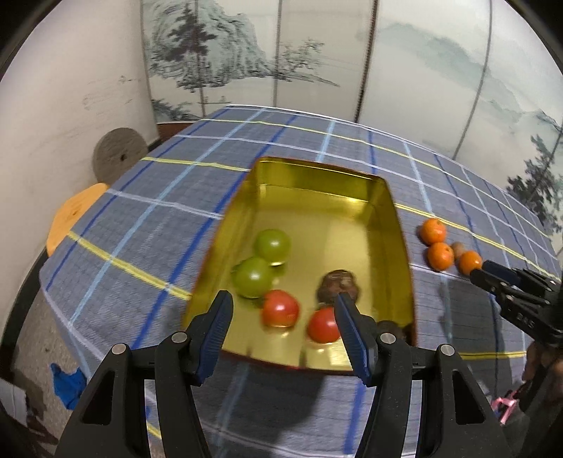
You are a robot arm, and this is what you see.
How far from the camera would you say pixel (429, 289) is? No need to be exact. Don't use digits.
twenty-one centimetres

Work out how far pixel (127, 244) is from the camera's viewpoint. No need to be exact. Don't use digits.
twenty-three centimetres

farther from camera: pixel (248, 91) or pixel (230, 245)?
pixel (248, 91)

What is the distance between pixel (127, 244) and pixel (230, 245), measured point to point? No need to be exact. Don't use digits.
fifteen centimetres

Which sits further from the lens, pixel (338, 150) or pixel (411, 322)?
pixel (338, 150)

what is distance of pixel (271, 372) to the camera
No need to be exact. Don't use digits.
sixteen centimetres

What distance is there between pixel (248, 91) and pixel (338, 150)? No need to be exact. Don't use digits.
ninety-four centimetres

